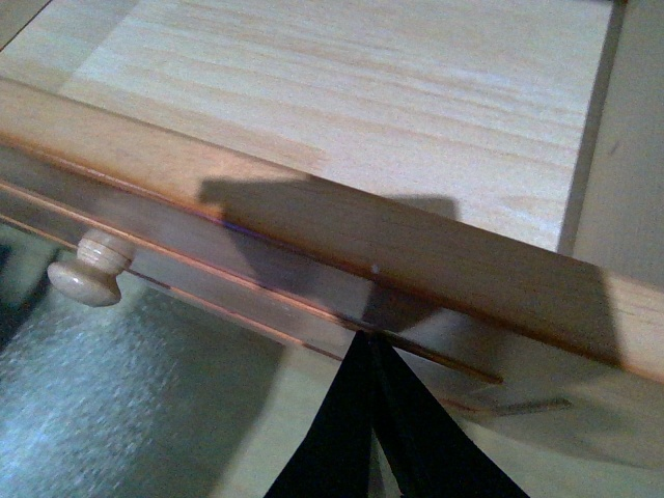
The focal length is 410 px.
Prompt: Depth check: which is nearer the camera, the point at (614, 422) or the point at (200, 30)?
(1) the point at (200, 30)
(2) the point at (614, 422)
Response: (2) the point at (614, 422)

Prompt: Tell me how far into the scene the point at (180, 173) sits, measured from the camera.
(1) 16 cm
(2) 8 cm
Response: (2) 8 cm

Prompt: Can you tell how far the point at (423, 245) is from the camera?
(1) 3 cm
(2) 2 cm
(3) 4 cm
(4) 7 cm
Response: (4) 7 cm

Prompt: Is the point at (444, 82) more in the foreground than the point at (593, 329)?
(1) Yes
(2) No
Response: (2) No

